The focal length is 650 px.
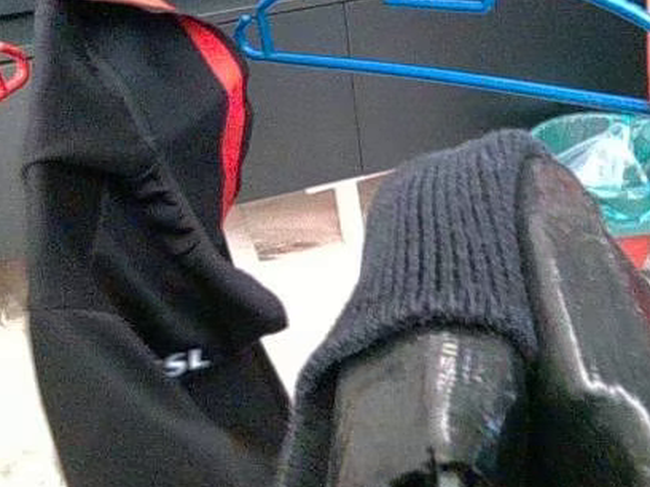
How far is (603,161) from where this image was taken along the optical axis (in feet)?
3.312

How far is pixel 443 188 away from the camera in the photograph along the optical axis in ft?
0.250

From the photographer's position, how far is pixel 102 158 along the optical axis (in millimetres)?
358

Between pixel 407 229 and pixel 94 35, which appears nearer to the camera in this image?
pixel 407 229

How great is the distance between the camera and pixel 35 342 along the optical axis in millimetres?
334

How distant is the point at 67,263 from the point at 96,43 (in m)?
0.123

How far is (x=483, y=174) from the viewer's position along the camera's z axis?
0.078 m

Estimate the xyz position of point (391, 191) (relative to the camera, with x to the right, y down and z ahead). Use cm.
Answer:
(0.8, -0.6, 7.9)

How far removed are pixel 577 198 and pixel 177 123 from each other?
1.136ft

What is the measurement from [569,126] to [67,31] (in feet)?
3.003

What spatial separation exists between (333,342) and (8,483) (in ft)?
3.498

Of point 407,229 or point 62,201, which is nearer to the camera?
point 407,229

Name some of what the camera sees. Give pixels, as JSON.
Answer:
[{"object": "blue hanger", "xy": [491, 11]}]

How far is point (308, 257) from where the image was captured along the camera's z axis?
1.253 metres

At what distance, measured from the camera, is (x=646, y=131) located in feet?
3.322

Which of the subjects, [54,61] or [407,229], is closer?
[407,229]

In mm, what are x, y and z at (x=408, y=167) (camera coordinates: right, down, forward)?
(11, -10, 82)

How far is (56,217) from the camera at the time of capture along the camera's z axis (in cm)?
34.5
